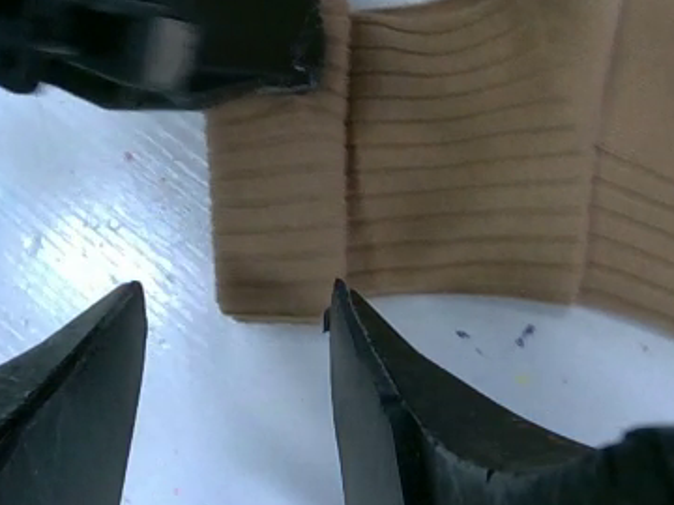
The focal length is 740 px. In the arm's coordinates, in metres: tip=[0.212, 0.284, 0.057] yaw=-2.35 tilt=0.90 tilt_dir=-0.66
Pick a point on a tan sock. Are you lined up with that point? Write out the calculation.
Tan sock: pixel (558, 133)
Where the gripper would land if it went straight down: (263, 289)
Error right in the image ≈ 0.072 m
Error up in the image ≈ 0.038 m
Image right, in the arm's axes = (cos(yaw), sin(yaw)) = (cos(-2.35), sin(-2.35)) = (-0.703, -0.711)
Image up, in the arm's axes = (-sin(yaw), cos(yaw)) = (0.711, -0.703)
Move = error right · image right + error up · image up = 0.072 · (-0.703, -0.711) + 0.038 · (0.711, -0.703) = (-0.024, -0.078) m
Target = tip + move = (0.212, 0.284) + (-0.024, -0.078) = (0.188, 0.206) m
Length of the move = √((-0.024)² + (-0.078)²) = 0.082 m
Lined up (within 0.02 m)? 0.082 ≥ 0.02, so no
